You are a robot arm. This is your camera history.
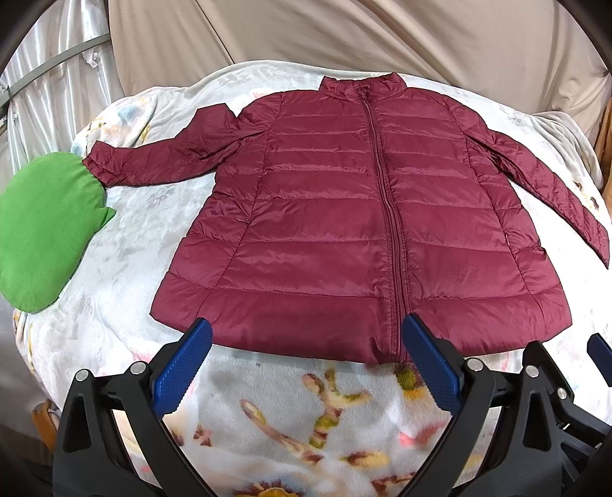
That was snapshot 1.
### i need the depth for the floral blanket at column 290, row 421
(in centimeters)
Somewhere near 16.7 centimetres.

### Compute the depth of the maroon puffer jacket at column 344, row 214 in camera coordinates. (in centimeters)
It's 26.9 centimetres away.

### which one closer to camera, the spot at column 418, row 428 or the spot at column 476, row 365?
The closer one is the spot at column 476, row 365.

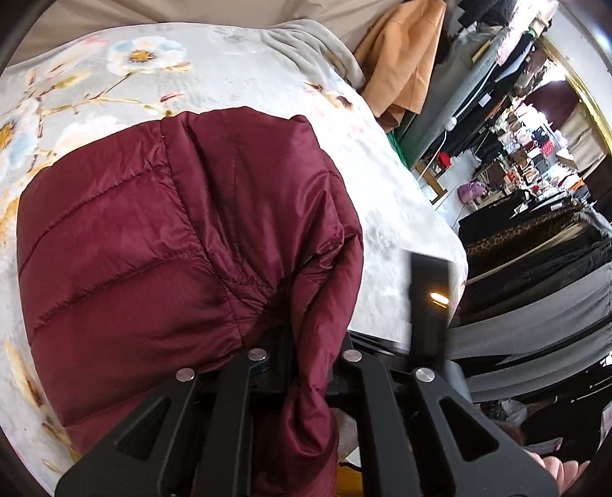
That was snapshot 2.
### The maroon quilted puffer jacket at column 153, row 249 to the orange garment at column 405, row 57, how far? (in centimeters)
That's roughly 78.4 centimetres.

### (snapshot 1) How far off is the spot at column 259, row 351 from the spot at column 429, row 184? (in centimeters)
That's roughly 29.2 centimetres.

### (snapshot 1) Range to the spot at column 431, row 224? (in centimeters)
It's 24.8 centimetres away.

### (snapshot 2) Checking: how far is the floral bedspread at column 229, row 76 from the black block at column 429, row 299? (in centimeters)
Somewhere around 49.1 centimetres.

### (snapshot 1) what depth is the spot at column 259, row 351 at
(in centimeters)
I'd say 19.4 centimetres.

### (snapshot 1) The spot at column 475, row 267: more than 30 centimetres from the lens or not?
no

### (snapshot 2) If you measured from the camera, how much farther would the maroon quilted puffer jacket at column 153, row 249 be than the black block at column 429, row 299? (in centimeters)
Roughly 2.4 centimetres.

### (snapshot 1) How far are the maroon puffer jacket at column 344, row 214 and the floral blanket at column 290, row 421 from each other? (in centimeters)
~22.4 centimetres

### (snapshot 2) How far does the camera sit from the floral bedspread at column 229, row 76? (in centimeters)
35.8 centimetres, roughly.

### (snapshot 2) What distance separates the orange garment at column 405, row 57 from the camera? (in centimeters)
Estimated at 48.4 centimetres.

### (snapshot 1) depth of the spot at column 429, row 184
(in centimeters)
I'd estimate 28.5 centimetres.

